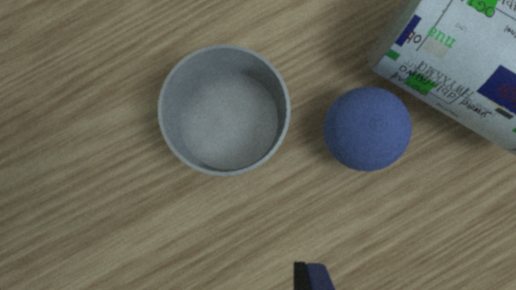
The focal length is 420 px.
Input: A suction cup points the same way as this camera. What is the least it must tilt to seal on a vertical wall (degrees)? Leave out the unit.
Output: 85
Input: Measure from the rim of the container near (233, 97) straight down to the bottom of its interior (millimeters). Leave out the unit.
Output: 43
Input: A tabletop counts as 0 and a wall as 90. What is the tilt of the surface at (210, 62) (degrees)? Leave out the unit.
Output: 87
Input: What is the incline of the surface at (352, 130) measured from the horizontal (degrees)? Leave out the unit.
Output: 34
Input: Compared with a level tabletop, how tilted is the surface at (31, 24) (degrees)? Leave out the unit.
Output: 0
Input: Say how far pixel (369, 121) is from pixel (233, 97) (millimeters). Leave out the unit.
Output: 92
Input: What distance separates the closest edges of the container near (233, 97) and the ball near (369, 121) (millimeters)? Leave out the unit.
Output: 23
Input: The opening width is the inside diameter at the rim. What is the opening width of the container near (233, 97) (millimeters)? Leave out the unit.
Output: 70
